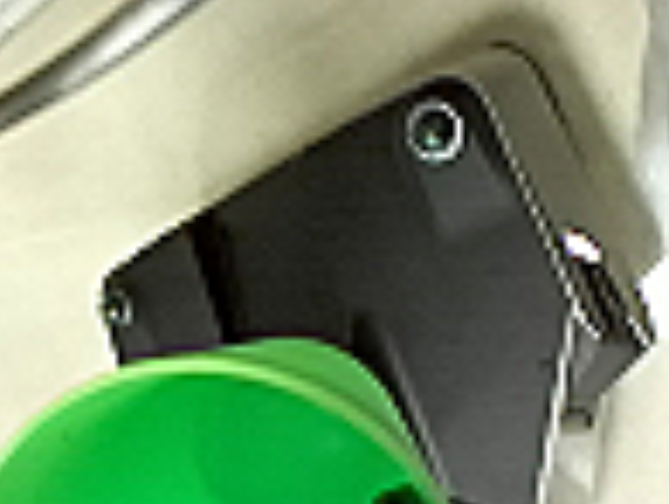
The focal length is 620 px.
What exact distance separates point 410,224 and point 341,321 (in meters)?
0.158

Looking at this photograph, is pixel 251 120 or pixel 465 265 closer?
pixel 465 265

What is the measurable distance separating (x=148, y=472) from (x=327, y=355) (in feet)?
0.178

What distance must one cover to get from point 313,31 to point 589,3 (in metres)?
0.395

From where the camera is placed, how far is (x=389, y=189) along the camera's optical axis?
2.023 feet

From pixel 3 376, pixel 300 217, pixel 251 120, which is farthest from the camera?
pixel 3 376

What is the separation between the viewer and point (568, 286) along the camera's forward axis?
53.1 centimetres

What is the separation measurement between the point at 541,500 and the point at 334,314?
0.920 feet

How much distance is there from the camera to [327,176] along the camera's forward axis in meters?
0.660

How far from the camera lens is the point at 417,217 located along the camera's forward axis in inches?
23.73

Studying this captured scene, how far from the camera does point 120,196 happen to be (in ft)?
4.083

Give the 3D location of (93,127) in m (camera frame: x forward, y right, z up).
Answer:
(1.246, -0.486, 0.251)

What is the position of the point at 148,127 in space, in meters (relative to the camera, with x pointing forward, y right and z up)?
(1.165, -0.350, 0.235)

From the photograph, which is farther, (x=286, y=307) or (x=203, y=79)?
(x=203, y=79)

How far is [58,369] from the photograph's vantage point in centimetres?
143.7

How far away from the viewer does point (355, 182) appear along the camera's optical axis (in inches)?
25.21

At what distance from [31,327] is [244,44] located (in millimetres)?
890

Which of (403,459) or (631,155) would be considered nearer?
(403,459)

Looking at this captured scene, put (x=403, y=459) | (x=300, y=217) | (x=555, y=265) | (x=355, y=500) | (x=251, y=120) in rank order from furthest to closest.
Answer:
(x=251, y=120) > (x=300, y=217) > (x=555, y=265) > (x=355, y=500) > (x=403, y=459)

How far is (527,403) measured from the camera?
56.1 centimetres

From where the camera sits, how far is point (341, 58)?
0.930 m

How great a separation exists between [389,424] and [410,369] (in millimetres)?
495

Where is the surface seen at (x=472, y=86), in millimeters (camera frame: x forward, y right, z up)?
(556, 124, 149)
